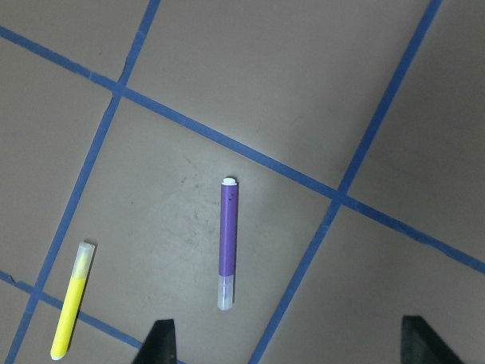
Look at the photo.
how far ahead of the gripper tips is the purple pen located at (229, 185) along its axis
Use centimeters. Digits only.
20.5
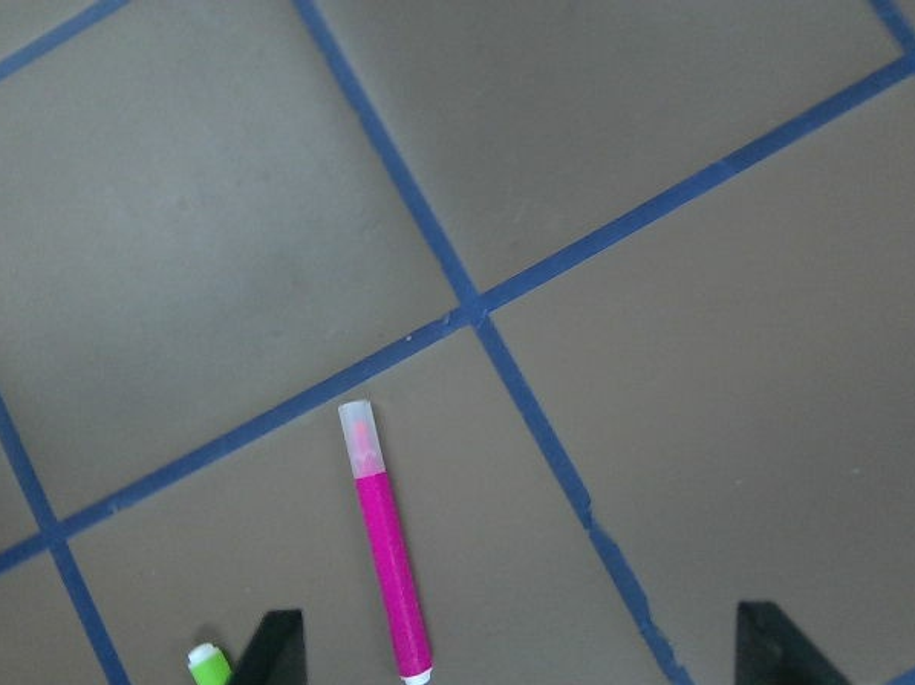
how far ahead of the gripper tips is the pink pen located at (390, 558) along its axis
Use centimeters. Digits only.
16.4
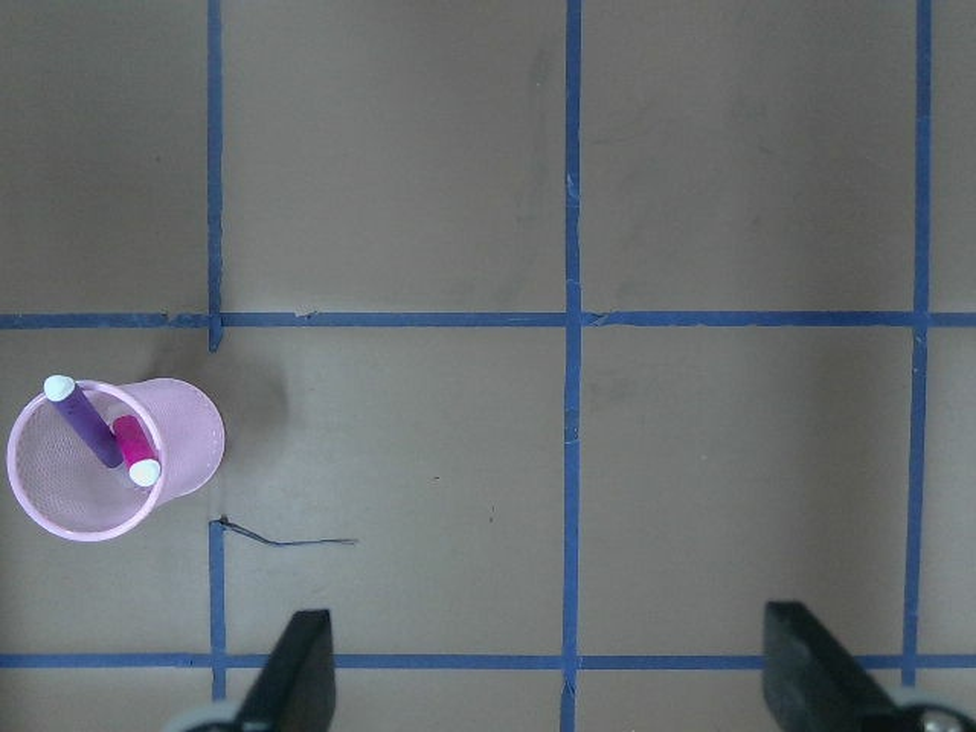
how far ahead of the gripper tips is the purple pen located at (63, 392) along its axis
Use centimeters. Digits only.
20.4
